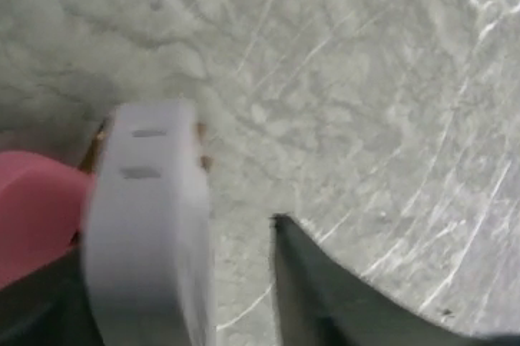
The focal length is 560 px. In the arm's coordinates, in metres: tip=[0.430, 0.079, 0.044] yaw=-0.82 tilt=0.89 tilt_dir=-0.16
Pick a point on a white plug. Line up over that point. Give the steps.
White plug: at (148, 265)
Spot straight below the gripper: (134, 187)
Offset right in the image ≈ -0.038 m, after correcting for the viewing angle (in raw pixels, the point is right of the landing spot)
Offset up in the image ≈ 0.016 m, after correcting for the viewing angle (in raw pixels, the point is below the landing spot)
Image right, in the arm's axes = (cos(yaw), sin(yaw)) = (cos(-0.82), sin(-0.82)) = (0.682, -0.731)
Image up, in the arm's axes = (-sin(yaw), cos(yaw)) = (0.731, 0.682)
Move = offset right × image right + offset up × image up = -0.038 × (0.682, -0.731) + 0.016 × (0.731, 0.682) = (-0.014, 0.039) m
New position = tip + move = (0.430, 0.079) + (-0.014, 0.039) = (0.416, 0.118) m
Length of the move = √((-0.014)² + 0.039²) = 0.041 m
Lined up before moving (within 0.02 m)? 0.041 ≥ 0.02, so no
